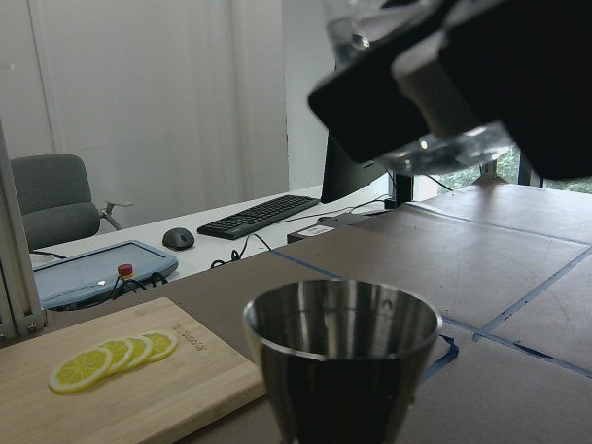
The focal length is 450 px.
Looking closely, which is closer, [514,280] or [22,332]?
[22,332]

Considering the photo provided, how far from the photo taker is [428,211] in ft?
3.350

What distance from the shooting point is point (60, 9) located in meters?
2.191

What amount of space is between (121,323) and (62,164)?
6.231 ft

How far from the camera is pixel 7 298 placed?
52.2 centimetres

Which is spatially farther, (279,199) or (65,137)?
(65,137)

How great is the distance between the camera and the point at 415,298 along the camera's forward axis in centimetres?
15.7

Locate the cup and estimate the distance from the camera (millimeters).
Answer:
(451,152), 138 millimeters

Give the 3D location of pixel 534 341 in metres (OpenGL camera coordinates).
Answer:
(0.263, -0.132, -0.497)

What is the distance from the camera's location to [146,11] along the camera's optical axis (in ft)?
8.101

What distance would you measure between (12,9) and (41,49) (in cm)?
19.5

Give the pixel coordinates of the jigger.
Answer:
(342,358)

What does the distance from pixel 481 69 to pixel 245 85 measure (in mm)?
2523

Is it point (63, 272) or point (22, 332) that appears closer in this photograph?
point (22, 332)

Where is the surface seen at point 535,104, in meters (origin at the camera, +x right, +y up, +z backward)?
(0.042, 0.021, -0.079)

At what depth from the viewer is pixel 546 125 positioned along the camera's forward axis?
0.262 ft

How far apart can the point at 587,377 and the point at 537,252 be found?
358mm

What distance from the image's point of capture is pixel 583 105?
0.074m

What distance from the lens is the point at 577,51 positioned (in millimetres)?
71
